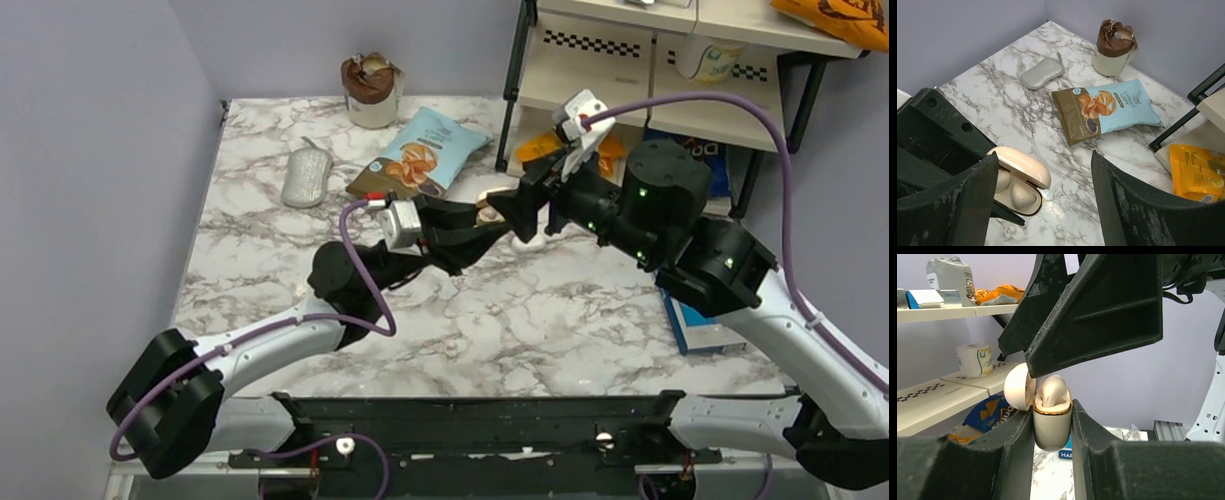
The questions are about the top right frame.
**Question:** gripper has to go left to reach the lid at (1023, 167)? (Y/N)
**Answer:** Y

